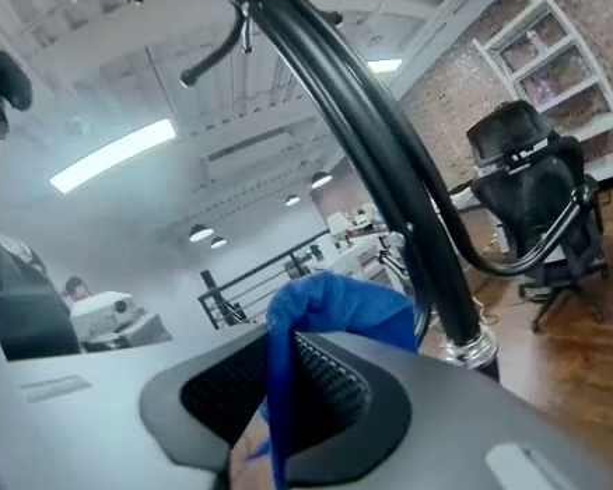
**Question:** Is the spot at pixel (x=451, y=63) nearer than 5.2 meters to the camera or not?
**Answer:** yes

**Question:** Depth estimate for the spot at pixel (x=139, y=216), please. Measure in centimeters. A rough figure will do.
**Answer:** About 375 centimeters.

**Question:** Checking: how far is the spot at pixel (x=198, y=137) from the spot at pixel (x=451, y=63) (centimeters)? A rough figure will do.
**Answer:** Straight line: 393 centimeters.

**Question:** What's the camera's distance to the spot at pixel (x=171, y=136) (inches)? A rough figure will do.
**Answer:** Estimated at 57 inches.

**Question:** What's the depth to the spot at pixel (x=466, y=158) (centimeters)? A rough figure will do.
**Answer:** Looks like 290 centimeters.

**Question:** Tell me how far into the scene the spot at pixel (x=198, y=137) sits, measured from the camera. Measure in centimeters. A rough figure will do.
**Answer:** About 252 centimeters.

